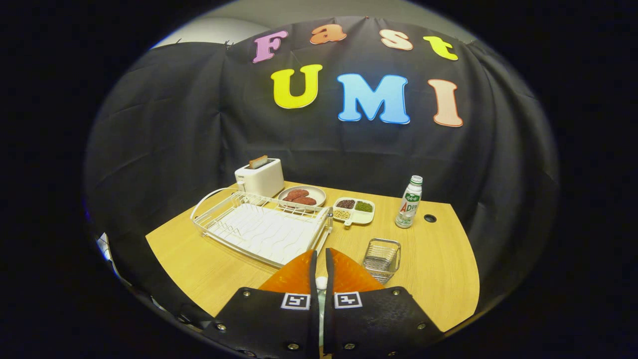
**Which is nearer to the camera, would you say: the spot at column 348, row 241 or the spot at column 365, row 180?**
the spot at column 348, row 241

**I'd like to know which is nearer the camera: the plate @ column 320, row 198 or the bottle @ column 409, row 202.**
the bottle

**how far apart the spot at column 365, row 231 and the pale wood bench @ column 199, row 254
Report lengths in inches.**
21.3 inches

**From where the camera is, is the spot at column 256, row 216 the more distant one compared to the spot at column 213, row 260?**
yes

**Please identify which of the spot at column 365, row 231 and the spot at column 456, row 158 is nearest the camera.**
the spot at column 365, row 231

